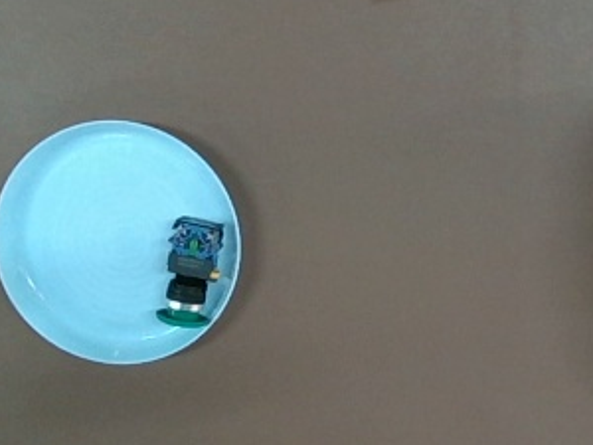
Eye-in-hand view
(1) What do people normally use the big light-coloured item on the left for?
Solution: serving or holding food
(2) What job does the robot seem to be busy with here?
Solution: picking or placing a small device
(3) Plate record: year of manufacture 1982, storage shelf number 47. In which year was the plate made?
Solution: 1982
(4) I want to know how far the surface at <273, 145> is from the plate @ <80, 236>. In centimetres, please. Just the number.
Solution: 16.4
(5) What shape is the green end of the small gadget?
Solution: round
(6) Give me the range from the camera to the plate @ <80, 236>. In centimetres, please. Just the number.
Solution: 59.9
